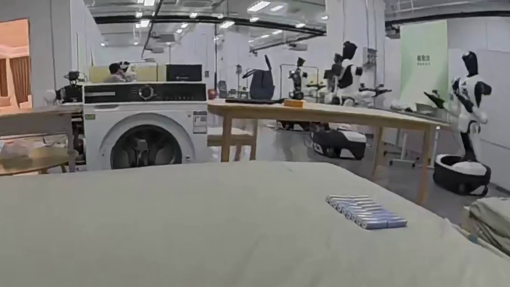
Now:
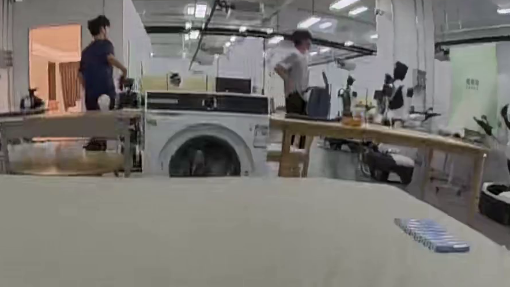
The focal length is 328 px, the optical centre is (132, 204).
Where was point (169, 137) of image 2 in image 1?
[109, 129]
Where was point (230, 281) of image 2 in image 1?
[142, 274]
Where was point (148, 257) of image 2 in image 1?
[66, 255]
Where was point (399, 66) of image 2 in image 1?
[348, 46]
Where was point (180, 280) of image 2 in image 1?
[92, 275]
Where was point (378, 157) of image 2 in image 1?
[329, 135]
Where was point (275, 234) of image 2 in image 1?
[198, 222]
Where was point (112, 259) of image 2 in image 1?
[31, 258]
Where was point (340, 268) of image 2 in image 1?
[259, 254]
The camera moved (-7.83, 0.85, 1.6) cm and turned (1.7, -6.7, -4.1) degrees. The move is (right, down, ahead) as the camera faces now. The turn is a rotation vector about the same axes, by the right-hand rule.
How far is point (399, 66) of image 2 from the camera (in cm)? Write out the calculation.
Same point in image 1: (348, 46)
Lens distortion: too large to triangulate
Estimated depth ≈ 297.5 cm
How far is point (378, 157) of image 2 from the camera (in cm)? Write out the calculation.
Same point in image 1: (329, 135)
Lens distortion: too large to triangulate
Estimated depth ≈ 327.7 cm
